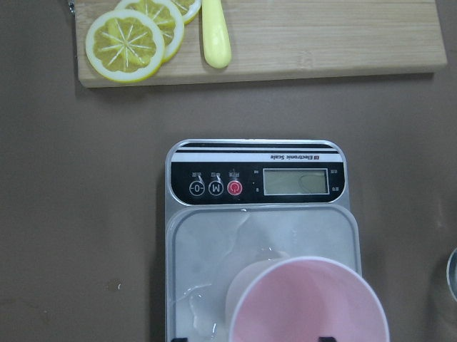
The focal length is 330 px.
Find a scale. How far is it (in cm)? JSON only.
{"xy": [248, 202], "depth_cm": 25.5}
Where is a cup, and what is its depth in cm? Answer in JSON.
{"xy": [276, 311], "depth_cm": 23.0}
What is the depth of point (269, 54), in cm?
28.2
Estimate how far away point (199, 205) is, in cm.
24.9
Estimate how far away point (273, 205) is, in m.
0.247
